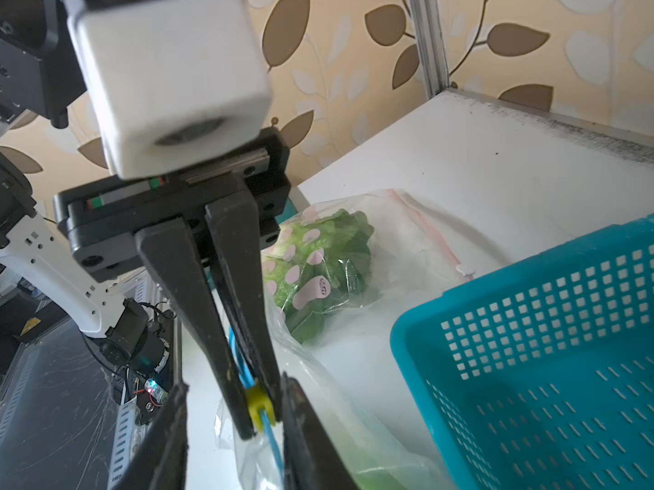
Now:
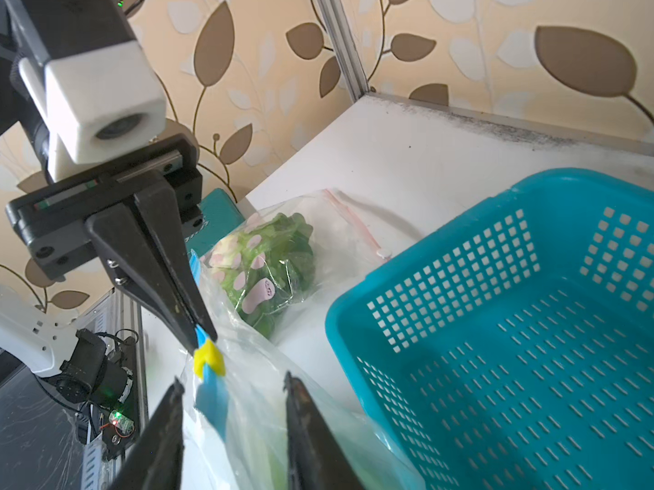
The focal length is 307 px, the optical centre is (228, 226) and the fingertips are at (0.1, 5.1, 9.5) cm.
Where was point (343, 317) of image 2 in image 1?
[412, 334]
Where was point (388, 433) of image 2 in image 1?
[461, 471]
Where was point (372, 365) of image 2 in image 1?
[440, 391]
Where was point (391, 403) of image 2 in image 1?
[461, 437]
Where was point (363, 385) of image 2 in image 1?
[434, 413]
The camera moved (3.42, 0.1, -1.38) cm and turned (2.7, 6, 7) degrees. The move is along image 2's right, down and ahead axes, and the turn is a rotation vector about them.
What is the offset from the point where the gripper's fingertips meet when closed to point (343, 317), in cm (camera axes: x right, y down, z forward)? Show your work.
In image 1: (412, 334)
Lens distortion: small
Without the rotation = (412, 334) rotated by (-2.7, -6, -7) degrees = (385, 323)
Parallax in x = 385 - 343 = 42 px
Pixels from centre = 385 - 228 = 157 px
Depth = (focal length * move right - pixels from centre * move ahead) / parallax = (307 * 3.42 - 157 * (-1.38)) / 42 = (1049.94 - (-216.66)) / 42 = 1266.6 / 42 = 30.2 cm
Right of the camera ≈ 11.3 cm
Down from the camera ≈ 8.4 cm
Offset = (right, down, depth) - fingertips = (11.3, 8.4, 30.2) - (0.1, 5.1, 9.5) = (11.2, 3.3, 20.7) cm
Between the fingers? no
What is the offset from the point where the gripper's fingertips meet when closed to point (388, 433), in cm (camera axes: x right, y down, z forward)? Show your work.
In image 1: (461, 471)
Lens distortion: small
Without the rotation = (461, 471) rotated by (-2.7, -6, -7) degrees = (448, 448)
Parallax in x = 448 - 388 = 60 px
Pixels from centre = 448 - 228 = 220 px
Depth = (focal length * move right - pixels from centre * move ahead) / parallax = (307 * 3.42 - 220 * (-1.38)) / 60 = (1049.94 - (-303.6)) / 60 = 1353.54 / 60 = 22.6 cm
Right of the camera ≈ 11.8 cm
Down from the camera ≈ 14.3 cm
Offset = (right, down, depth) - fingertips = (11.8, 14.3, 22.6) - (0.1, 5.1, 9.5) = (11.7, 9.2, 13.1) cm
Between the fingers? no
